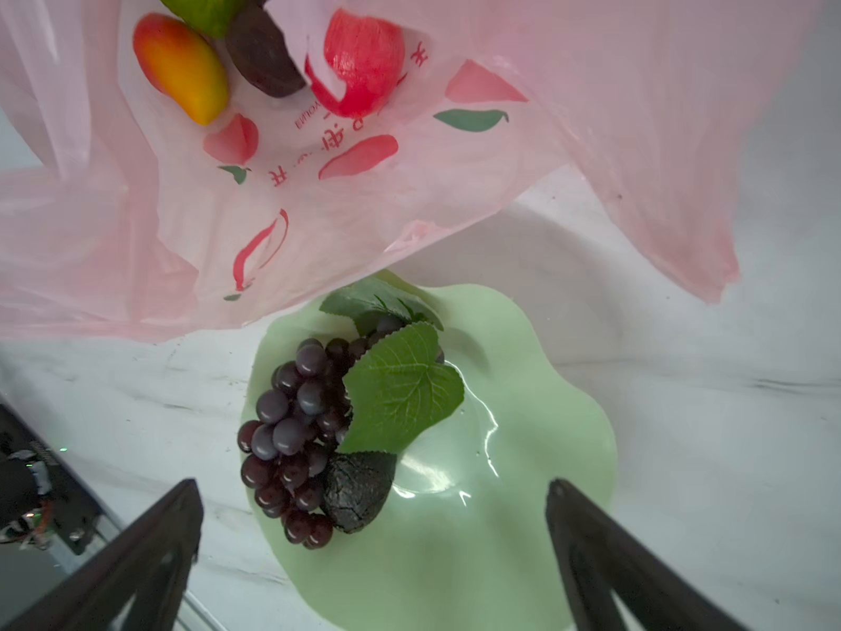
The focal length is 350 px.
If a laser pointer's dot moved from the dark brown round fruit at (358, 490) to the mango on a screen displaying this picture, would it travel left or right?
left
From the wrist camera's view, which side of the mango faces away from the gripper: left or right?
left
